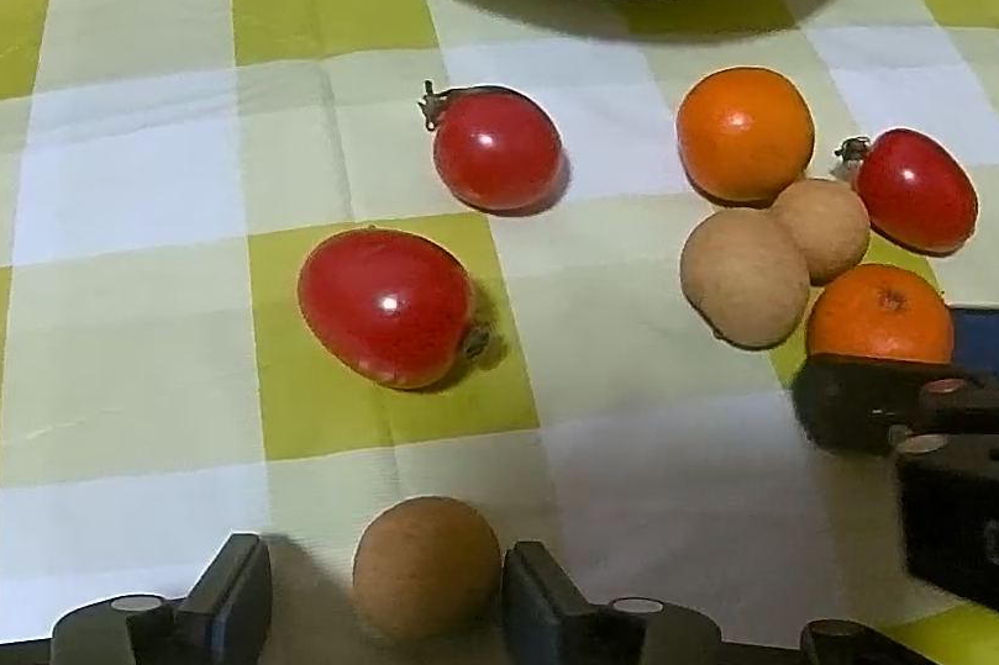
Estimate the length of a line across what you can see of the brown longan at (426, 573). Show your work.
True span ≈ 2.6 cm
Endpoints: (426, 496), (426, 642)
Span in pixels = 642 - 496 = 146 px
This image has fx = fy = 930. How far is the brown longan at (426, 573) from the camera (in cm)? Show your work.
Distance from the camera = focal length · true span / span in pixels = 930 · 2.6 / 146 = 16.6 cm
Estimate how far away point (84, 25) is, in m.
0.248
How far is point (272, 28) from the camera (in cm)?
24.6
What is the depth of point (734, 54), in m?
0.243
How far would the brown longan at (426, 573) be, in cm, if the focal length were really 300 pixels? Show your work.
Distance from the camera = focal length · true span / span in pixels = 300 · 2.6 / 146 = 5.3 cm
